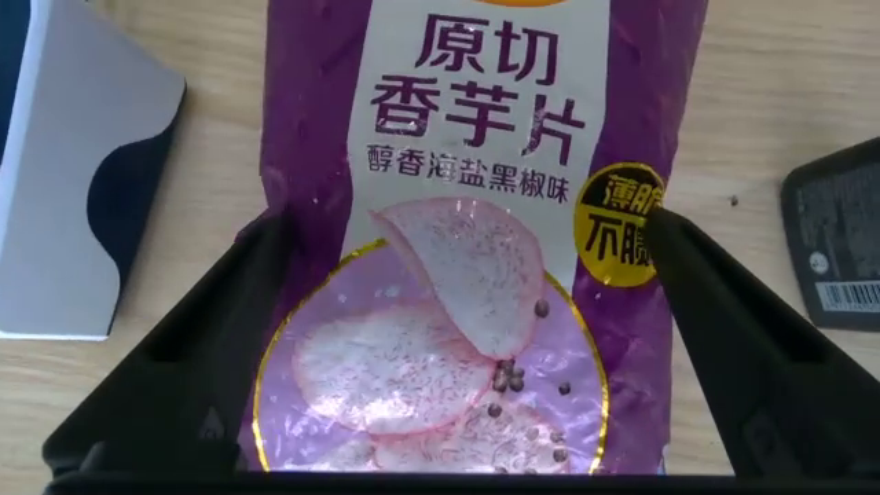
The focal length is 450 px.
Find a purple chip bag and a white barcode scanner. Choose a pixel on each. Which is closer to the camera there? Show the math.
Purple chip bag: at (475, 116), depth ≈ 11.2 cm
White barcode scanner: at (90, 95), depth ≈ 13.8 cm
Compare the depths: 11.2 < 13.8
Answer: purple chip bag
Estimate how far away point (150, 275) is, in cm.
18.2
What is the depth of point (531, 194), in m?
0.11
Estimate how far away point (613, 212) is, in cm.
11.8
